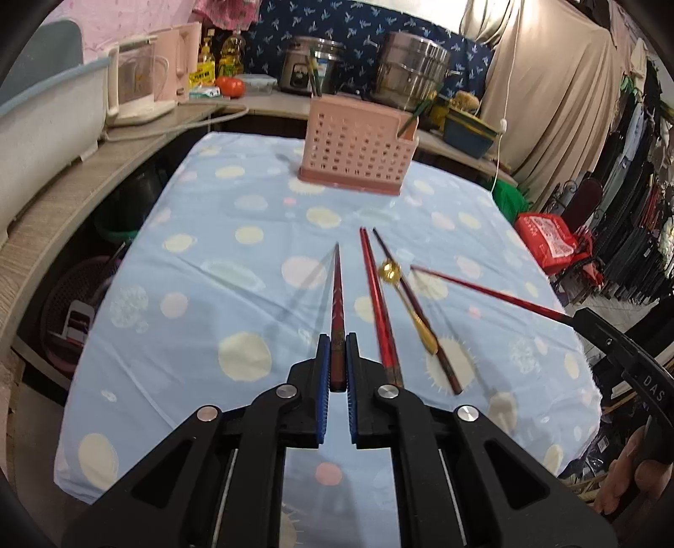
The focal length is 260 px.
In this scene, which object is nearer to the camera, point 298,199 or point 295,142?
point 298,199

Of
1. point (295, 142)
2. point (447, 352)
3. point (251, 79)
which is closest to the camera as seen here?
point (447, 352)

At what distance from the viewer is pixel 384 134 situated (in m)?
0.36

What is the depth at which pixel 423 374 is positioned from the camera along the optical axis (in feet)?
0.73

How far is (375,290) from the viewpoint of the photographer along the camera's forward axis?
0.28 metres

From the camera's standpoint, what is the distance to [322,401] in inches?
3.06

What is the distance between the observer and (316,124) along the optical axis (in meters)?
0.35

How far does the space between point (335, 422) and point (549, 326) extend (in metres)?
0.37

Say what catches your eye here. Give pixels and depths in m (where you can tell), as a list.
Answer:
- pink basket [354,148]: 0.376 m
- gold spoon [404,295]: 0.285 m
- spotted tablecloth [210,261]: 0.258 m
- dark red chopstick [337,295]

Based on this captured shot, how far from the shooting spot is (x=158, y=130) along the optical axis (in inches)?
13.96

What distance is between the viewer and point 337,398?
0.19 m

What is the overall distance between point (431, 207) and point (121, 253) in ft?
2.16

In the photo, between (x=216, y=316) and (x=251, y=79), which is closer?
(x=216, y=316)

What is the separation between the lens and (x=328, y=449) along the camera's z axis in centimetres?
16.2

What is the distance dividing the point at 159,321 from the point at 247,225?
0.16 metres

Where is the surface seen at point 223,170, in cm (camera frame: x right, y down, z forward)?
(-19.6, -17.8, 39.4)

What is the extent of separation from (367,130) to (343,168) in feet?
0.25

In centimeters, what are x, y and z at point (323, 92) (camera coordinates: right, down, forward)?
(-5.4, -72.5, 85.2)
